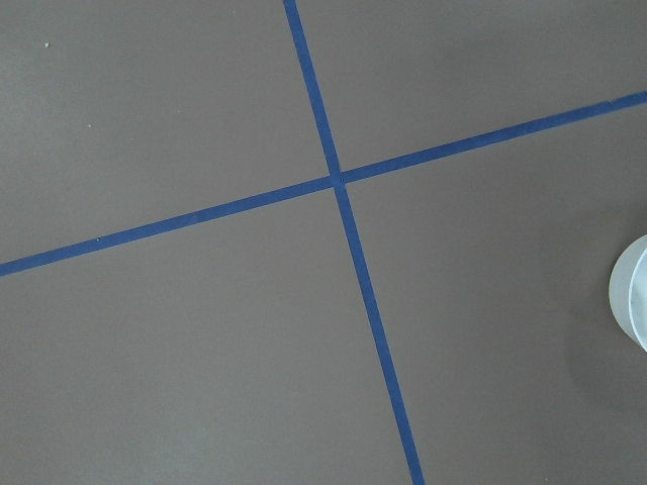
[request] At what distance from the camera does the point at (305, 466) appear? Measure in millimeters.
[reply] I'd estimate 402 millimeters.
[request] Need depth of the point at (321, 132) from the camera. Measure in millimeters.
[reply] 390 millimeters, roughly.
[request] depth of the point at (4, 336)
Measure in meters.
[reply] 0.398 meters.
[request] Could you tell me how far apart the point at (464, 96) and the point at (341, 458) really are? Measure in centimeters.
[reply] I'd say 32.2 centimeters.
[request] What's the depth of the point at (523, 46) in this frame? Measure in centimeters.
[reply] The point at (523, 46) sits about 38.6 centimeters away.
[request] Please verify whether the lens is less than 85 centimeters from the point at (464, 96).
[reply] yes
